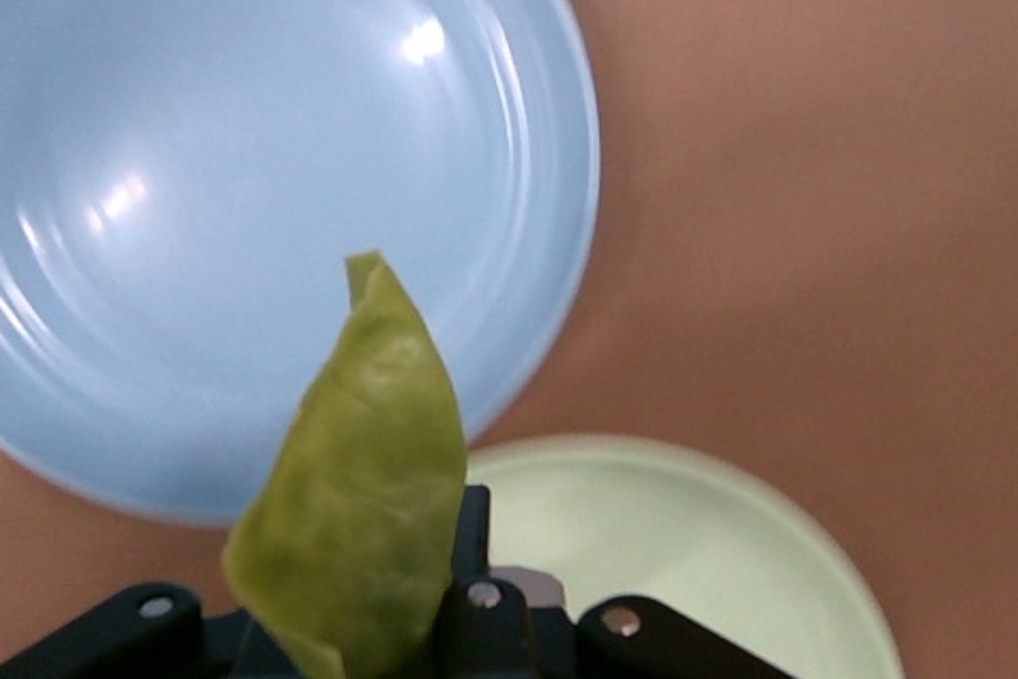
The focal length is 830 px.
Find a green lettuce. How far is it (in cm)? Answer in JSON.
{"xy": [338, 557], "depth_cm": 10.2}
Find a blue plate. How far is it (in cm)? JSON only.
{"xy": [209, 37], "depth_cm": 24.1}
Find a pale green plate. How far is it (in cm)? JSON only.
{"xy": [613, 514], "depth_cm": 25.0}
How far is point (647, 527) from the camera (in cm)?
25.0
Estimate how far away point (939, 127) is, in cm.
26.2
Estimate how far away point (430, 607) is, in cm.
10.9
